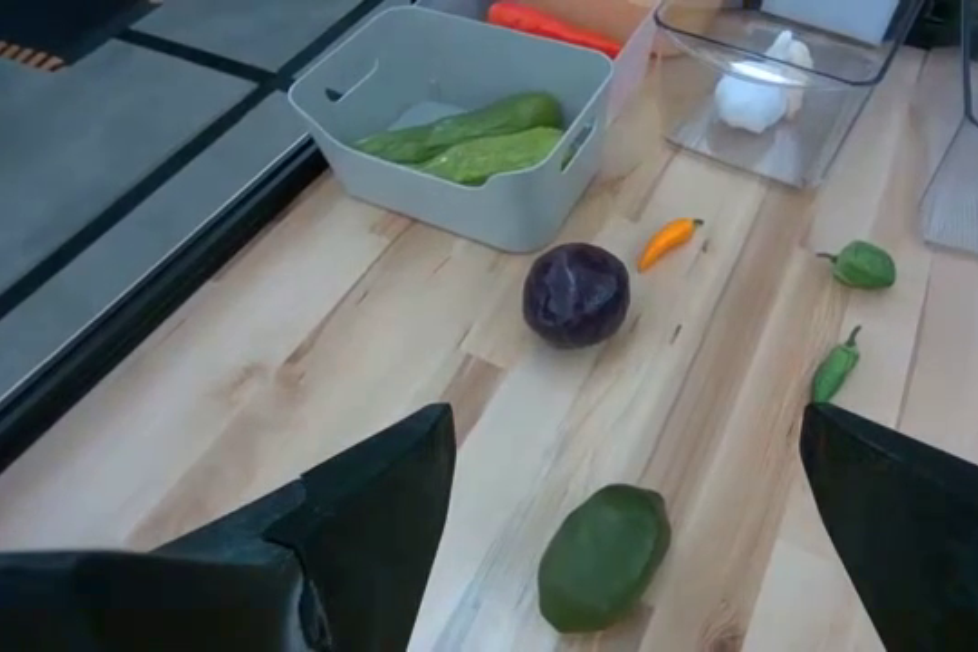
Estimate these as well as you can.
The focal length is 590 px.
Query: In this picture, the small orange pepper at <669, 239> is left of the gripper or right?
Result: right
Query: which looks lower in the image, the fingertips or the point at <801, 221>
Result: the fingertips
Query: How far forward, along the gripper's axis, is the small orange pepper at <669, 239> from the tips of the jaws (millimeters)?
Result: 307 mm
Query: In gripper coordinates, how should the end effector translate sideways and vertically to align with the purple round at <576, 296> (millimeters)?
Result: left 10 mm; down 39 mm
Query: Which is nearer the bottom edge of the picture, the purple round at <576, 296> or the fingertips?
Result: the fingertips
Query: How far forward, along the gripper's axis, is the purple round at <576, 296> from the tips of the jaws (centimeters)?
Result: 22.1 cm
